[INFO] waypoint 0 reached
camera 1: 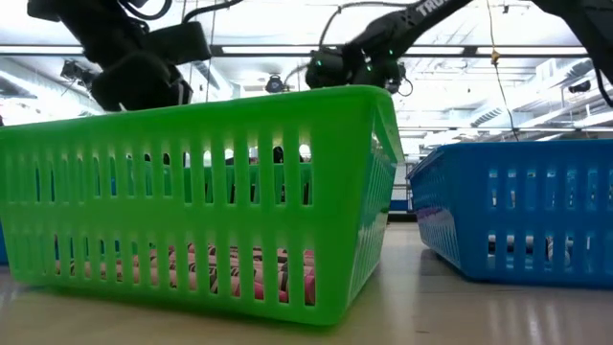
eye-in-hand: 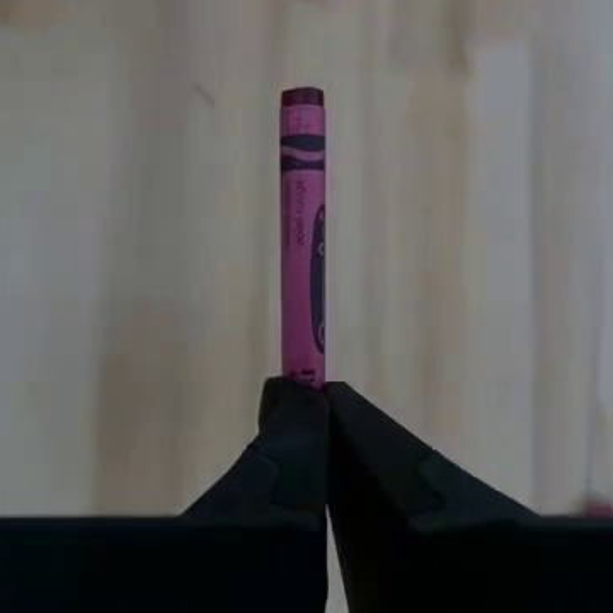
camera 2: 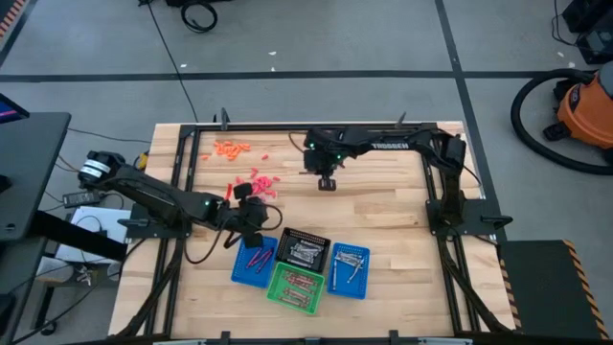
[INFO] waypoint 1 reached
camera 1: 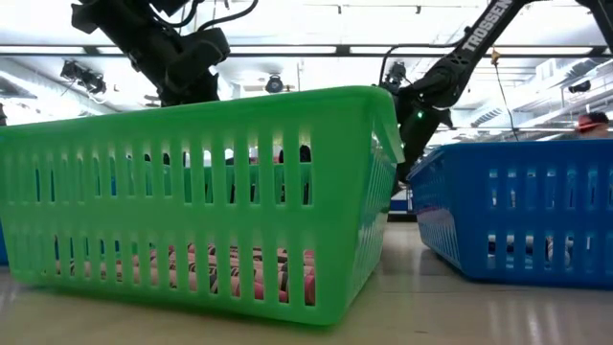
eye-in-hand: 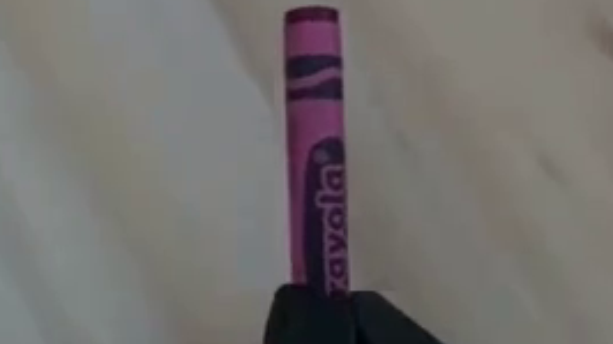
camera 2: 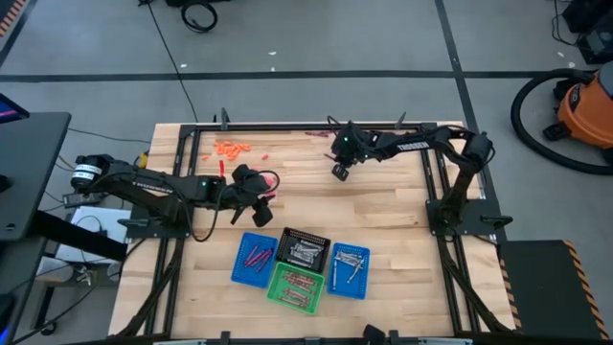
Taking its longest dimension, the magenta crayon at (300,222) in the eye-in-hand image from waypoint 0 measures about 5.4 centimeters.
